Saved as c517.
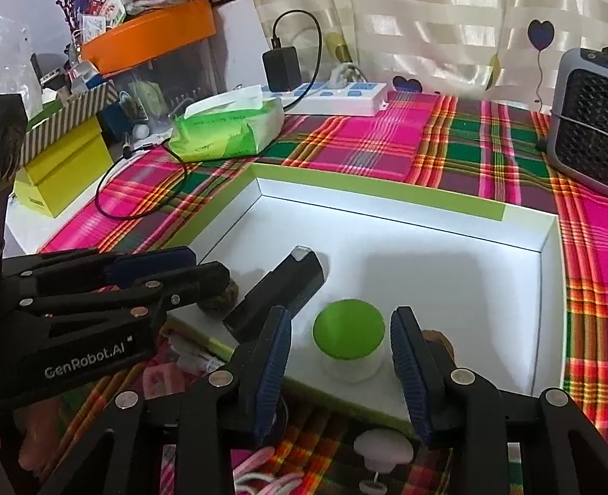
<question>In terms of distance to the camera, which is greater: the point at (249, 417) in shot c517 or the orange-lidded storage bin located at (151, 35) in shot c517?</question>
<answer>orange-lidded storage bin located at (151, 35) in shot c517</answer>
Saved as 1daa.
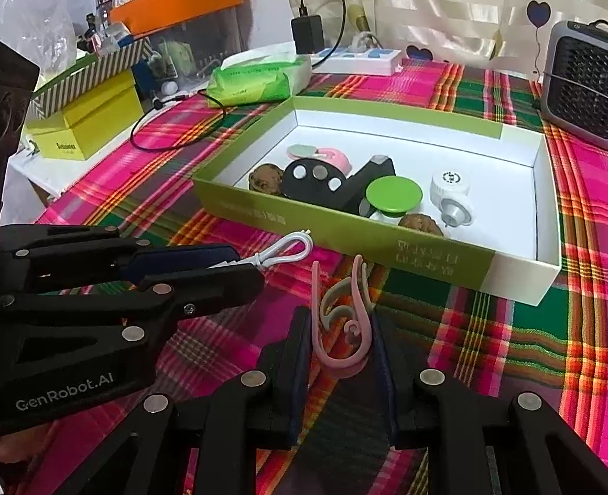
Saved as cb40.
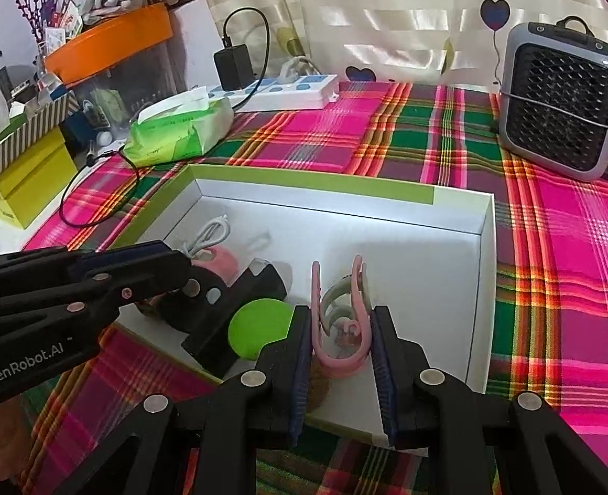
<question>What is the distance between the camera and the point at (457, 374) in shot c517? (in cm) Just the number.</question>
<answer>7.4</answer>
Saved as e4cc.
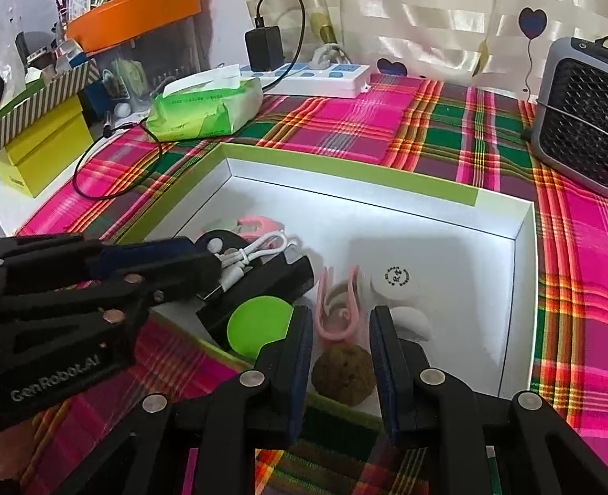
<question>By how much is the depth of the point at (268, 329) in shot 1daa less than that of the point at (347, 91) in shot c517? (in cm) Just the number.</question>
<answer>23.4</answer>
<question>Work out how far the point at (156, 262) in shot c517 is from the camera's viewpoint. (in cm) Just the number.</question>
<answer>18.0</answer>
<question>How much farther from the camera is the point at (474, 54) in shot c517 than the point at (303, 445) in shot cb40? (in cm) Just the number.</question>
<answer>21.5</answer>
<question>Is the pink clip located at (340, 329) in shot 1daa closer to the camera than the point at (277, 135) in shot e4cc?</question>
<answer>yes</answer>
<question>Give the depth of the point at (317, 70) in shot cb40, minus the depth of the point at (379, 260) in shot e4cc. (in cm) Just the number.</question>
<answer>26.1</answer>
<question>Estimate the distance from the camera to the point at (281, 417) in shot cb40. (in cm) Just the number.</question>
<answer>7.2</answer>
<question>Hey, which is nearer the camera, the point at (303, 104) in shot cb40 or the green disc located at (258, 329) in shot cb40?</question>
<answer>green disc located at (258, 329) in shot cb40</answer>
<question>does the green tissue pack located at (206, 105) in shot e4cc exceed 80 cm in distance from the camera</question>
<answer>no</answer>
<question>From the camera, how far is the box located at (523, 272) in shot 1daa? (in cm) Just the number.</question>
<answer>13.4</answer>
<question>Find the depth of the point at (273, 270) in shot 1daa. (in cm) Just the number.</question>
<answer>20.1</answer>
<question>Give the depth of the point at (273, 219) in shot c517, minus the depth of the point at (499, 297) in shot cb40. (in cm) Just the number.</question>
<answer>10.3</answer>
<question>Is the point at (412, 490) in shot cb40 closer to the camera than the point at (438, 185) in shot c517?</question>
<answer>yes</answer>
